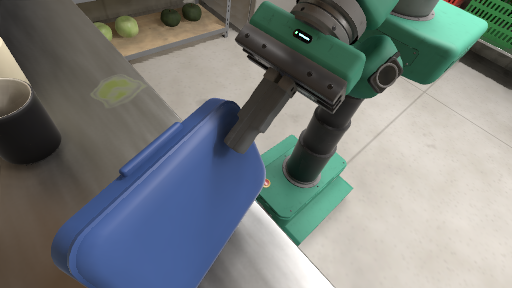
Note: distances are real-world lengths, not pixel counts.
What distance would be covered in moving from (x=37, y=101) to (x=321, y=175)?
1.127m

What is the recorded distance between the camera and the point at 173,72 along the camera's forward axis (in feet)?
6.227

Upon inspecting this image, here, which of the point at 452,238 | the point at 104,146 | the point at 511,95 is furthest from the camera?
the point at 511,95

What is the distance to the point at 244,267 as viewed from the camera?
33.4 cm

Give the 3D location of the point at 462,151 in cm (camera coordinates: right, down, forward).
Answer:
(153.7, 5.6, 190.2)

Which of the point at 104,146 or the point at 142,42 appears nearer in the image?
the point at 104,146

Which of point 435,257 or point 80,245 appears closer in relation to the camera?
point 80,245

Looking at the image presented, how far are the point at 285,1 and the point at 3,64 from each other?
7.683 feet

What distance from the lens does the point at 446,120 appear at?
82.74 inches

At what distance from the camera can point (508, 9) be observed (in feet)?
8.327

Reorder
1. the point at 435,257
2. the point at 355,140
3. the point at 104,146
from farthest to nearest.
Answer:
the point at 355,140
the point at 435,257
the point at 104,146

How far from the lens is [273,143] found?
1.644 m

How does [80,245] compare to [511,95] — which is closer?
[80,245]

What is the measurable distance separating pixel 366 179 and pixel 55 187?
1579mm

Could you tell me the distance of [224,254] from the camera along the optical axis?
0.339 meters

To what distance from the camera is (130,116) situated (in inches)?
17.81

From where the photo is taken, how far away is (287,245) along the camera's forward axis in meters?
0.360

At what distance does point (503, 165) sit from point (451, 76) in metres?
1.082

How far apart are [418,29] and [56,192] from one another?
0.710m

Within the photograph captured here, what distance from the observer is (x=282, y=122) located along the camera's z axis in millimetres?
1772

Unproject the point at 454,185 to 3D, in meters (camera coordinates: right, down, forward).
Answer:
(1.308, 0.274, 1.684)

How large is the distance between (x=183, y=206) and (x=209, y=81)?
1778 mm

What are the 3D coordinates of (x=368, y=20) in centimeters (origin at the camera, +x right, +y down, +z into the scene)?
(10.1, -11.0, 22.8)
